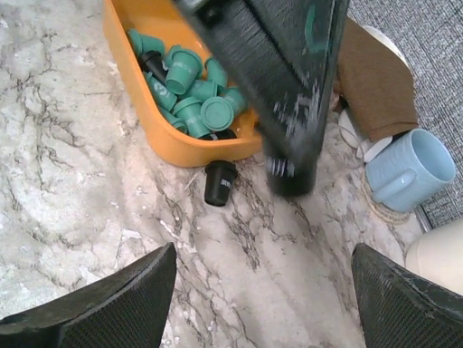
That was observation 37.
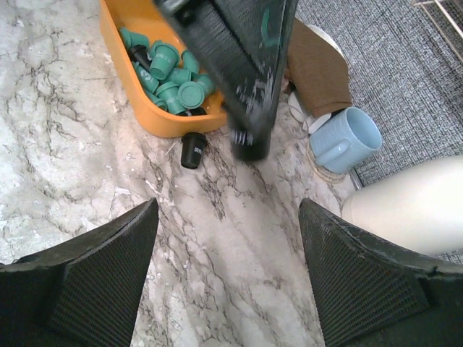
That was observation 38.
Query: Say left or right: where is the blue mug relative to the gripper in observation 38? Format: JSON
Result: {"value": "right"}
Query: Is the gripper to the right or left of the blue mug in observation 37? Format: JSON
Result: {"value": "left"}
